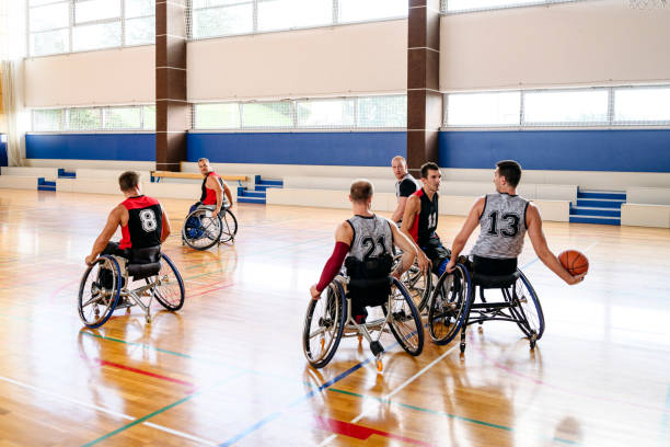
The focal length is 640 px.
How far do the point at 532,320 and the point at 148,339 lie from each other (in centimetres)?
282

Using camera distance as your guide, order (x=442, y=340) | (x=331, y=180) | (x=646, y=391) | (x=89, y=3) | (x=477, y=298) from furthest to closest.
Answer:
(x=89, y=3)
(x=331, y=180)
(x=477, y=298)
(x=442, y=340)
(x=646, y=391)

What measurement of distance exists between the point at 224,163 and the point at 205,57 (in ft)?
9.76

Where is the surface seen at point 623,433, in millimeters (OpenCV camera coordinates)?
(1352, 982, 2996)

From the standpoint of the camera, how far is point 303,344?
3.85 metres

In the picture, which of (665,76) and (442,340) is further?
(665,76)

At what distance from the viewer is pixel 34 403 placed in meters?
3.31

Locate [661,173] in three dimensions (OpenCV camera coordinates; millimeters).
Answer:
(6513, -993, 12742)

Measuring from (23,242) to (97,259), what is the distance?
4.91 meters

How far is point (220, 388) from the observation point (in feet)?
11.7

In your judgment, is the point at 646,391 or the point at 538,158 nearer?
the point at 646,391

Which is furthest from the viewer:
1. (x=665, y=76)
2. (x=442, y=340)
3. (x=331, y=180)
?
(x=331, y=180)

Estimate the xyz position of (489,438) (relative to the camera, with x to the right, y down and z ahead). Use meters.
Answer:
(0.71, 0.98, 2.93)

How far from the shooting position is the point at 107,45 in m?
19.3

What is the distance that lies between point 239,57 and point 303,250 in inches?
395

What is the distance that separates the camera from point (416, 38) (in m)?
14.1

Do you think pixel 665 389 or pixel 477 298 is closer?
pixel 665 389

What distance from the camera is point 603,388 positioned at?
3592mm

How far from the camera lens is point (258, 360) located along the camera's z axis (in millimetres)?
4043

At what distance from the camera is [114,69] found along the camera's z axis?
62.8 ft

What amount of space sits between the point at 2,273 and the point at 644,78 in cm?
1160

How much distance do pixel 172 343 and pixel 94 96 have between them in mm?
17149

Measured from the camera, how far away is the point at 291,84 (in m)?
16.4
